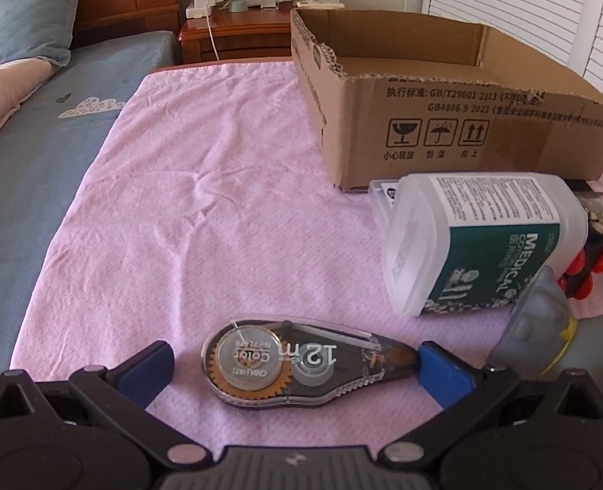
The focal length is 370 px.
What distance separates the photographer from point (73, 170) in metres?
0.40

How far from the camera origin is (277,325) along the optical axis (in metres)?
0.14

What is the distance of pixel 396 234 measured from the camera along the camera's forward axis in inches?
6.27

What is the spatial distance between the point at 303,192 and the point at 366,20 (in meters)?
0.27

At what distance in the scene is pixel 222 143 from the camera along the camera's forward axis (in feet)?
0.86

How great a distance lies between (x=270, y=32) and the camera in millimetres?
794

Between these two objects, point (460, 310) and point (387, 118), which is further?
point (387, 118)

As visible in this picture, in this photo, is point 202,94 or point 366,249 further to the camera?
point 202,94

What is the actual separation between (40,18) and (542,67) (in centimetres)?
100.3

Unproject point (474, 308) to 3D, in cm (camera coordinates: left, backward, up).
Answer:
(-8.0, -15.5, -2.8)

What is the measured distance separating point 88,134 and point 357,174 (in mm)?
439

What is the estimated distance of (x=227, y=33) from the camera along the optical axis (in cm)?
77.6

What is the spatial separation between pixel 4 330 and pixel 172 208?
20.1cm

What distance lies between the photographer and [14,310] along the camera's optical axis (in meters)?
0.25

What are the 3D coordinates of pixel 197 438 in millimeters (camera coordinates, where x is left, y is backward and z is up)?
(40, -124, -74)

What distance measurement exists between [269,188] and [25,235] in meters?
0.29

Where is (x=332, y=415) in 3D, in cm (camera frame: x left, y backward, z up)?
(-1.2, -13.3, -6.6)

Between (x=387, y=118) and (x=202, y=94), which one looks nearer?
(x=387, y=118)

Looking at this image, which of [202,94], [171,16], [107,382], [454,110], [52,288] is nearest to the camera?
[107,382]

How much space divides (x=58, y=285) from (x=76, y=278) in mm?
12

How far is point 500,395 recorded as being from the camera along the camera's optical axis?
0.247 feet

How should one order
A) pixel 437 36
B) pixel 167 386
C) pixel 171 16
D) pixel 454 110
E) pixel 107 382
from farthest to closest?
pixel 171 16 > pixel 437 36 > pixel 454 110 > pixel 167 386 > pixel 107 382

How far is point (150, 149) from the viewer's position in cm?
26.1
